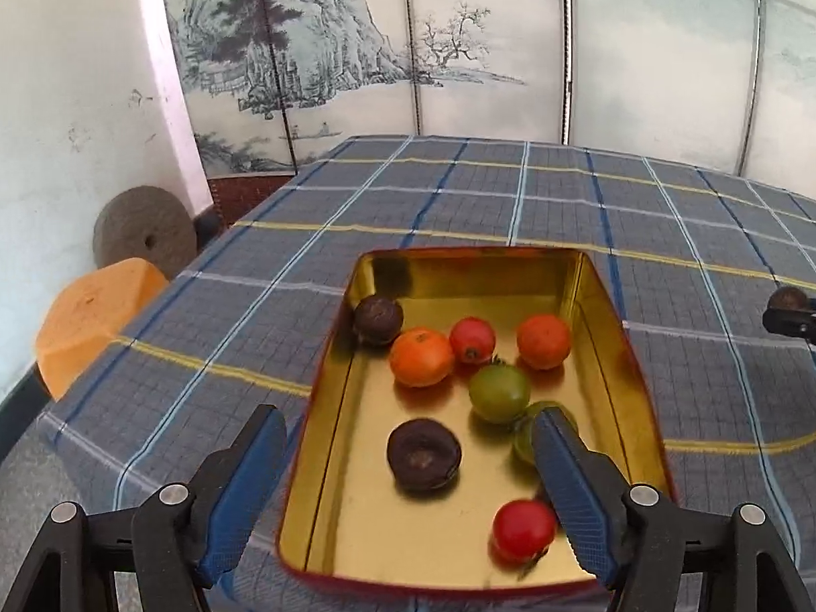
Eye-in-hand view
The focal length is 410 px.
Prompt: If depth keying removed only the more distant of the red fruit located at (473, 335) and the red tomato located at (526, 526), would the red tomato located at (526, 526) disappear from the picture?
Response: No.

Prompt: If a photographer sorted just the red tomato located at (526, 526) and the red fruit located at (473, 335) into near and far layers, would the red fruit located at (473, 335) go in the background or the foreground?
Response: The background.

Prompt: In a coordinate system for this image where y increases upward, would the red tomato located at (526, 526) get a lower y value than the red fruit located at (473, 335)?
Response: Yes.

